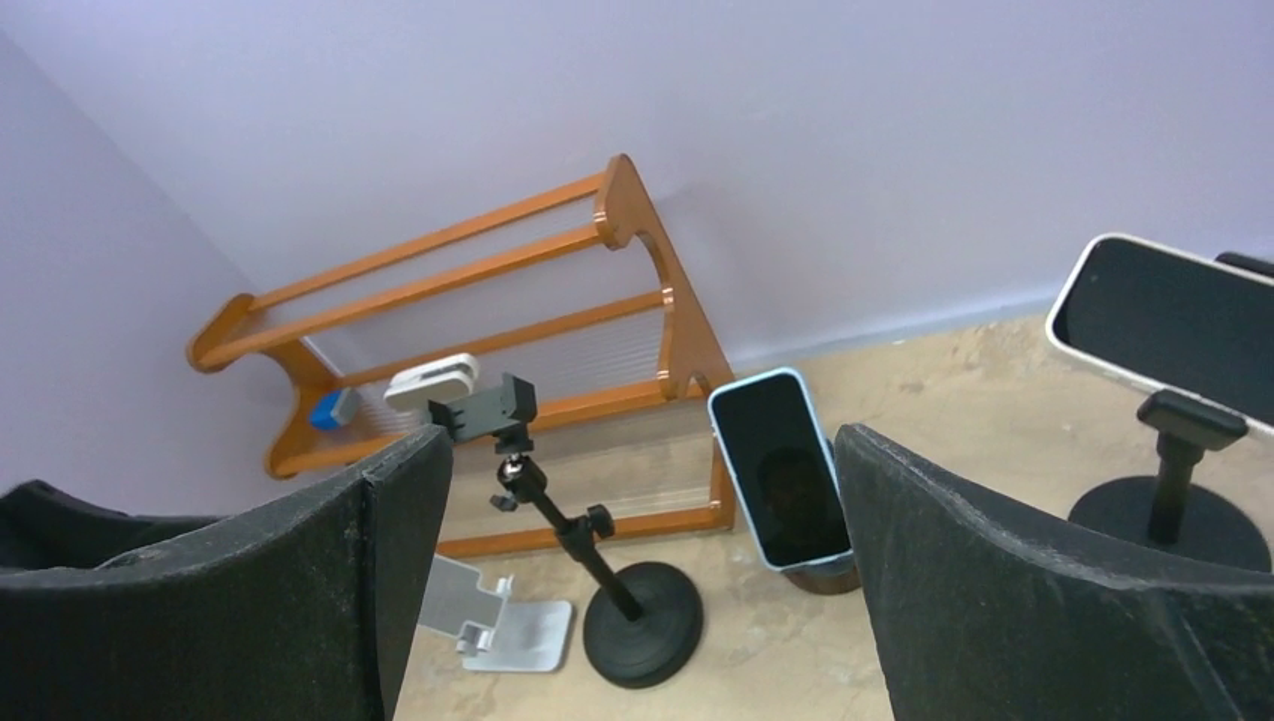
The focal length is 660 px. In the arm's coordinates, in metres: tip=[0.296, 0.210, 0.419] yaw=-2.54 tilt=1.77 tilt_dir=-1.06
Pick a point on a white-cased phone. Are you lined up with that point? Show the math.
White-cased phone: pixel (1180, 323)
Going straight down, the gripper lands: below the picture
Error right in the picture ≈ 0.201 m
Error up in the picture ≈ 0.139 m
Picture right, in the arm's axes = (cos(yaw), sin(yaw)) = (cos(-2.54), sin(-2.54)) = (-0.824, -0.566)
Picture up, in the arm's axes = (-sin(yaw), cos(yaw)) = (0.566, -0.824)
Move = error right × picture right + error up × picture up = 0.201 × (-0.824, -0.566) + 0.139 × (0.566, -0.824) = (-0.087, -0.228) m
New position = tip + move = (0.296, 0.210) + (-0.087, -0.228) = (0.209, -0.018) m
Distance to move = √((-0.087)² + (-0.228)²) = 0.244 m
Lined up (within 0.02 m)? 0.244 ≥ 0.02, so no
